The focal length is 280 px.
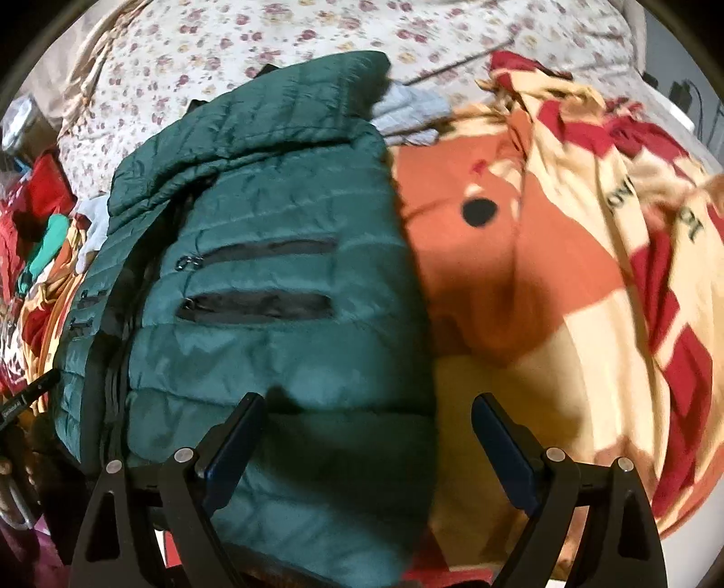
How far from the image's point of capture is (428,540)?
0.10 metres

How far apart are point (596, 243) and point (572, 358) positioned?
12.0 cm

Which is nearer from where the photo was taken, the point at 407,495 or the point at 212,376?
the point at 407,495

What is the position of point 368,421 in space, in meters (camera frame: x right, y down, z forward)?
(0.001, 0.042, 0.109)

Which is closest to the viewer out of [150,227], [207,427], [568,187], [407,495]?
[407,495]

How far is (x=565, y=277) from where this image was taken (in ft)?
0.52

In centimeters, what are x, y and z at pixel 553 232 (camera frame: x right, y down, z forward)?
(14.8, -6.9, 17.6)

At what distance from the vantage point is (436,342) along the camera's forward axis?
0.15 meters

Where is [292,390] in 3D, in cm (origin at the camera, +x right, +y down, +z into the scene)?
(-3.3, 3.2, 12.1)

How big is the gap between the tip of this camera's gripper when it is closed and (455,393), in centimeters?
4.6

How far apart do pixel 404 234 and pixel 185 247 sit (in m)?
0.18

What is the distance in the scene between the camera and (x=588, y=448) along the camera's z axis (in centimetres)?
10.1

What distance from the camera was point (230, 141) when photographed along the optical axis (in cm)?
23.1

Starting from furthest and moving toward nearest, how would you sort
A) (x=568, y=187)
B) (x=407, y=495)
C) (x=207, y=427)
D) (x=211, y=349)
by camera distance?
1. (x=568, y=187)
2. (x=211, y=349)
3. (x=207, y=427)
4. (x=407, y=495)

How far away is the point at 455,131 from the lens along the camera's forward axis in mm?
298

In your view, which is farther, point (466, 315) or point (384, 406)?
point (466, 315)

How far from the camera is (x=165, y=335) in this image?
0.503 ft

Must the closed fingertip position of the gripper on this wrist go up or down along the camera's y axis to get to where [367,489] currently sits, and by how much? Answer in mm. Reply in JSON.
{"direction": "down", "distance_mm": 31}

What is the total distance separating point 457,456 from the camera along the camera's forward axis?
12.1 centimetres

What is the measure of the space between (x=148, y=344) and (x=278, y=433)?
0.416 feet

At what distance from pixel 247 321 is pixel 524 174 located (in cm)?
26.4

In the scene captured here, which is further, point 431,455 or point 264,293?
point 264,293

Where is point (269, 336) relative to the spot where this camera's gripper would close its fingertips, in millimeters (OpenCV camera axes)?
(-50, -28, 8)

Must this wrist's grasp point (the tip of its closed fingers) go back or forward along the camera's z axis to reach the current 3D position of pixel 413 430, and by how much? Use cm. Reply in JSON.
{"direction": "back", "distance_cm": 2.2}

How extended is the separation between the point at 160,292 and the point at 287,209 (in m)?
0.12

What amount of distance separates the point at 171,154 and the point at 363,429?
14.38 inches

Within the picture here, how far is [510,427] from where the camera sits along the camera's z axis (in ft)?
0.27
